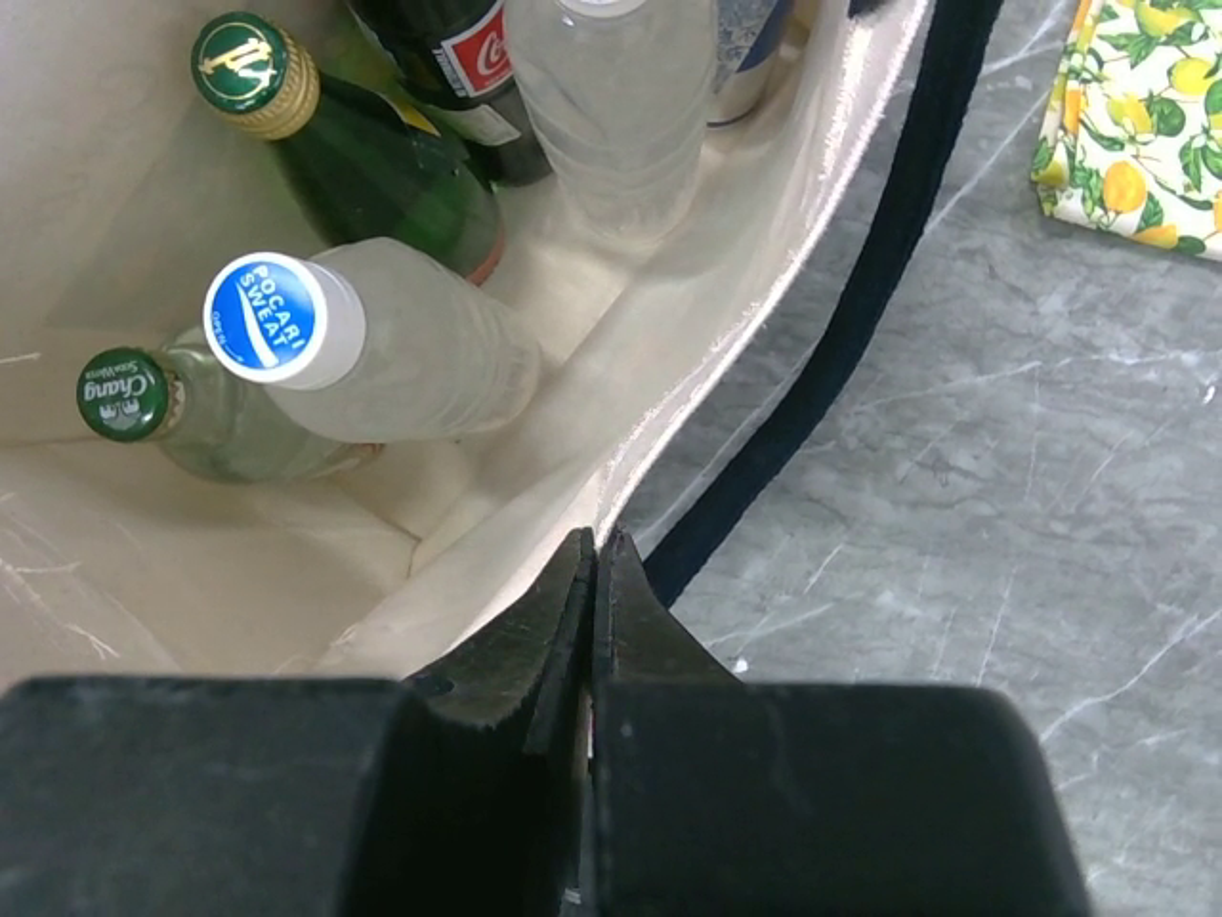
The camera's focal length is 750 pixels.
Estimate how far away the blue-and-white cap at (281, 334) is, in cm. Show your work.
Real span ~ 2.8 cm
Edges: (269, 383), (300, 261)
Span in the image = sqrt((300 - 269)**2 + (383 - 261)**2) = 126 px
Distance from the camera = focal length * real span / span in the image = 750 * 2.8 / 126 = 16.7 cm
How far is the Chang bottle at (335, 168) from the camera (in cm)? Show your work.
Real span ~ 4.5 cm
Edges: (309, 212), (379, 96)
Span in the image = sqrt((379 - 309)**2 + (212 - 96)**2) = 135 px
Distance from the camera = focal length * real span / span in the image = 750 * 4.5 / 135 = 25.0 cm
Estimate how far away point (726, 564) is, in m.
0.38
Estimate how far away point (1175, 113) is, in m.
0.34
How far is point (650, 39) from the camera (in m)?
0.19
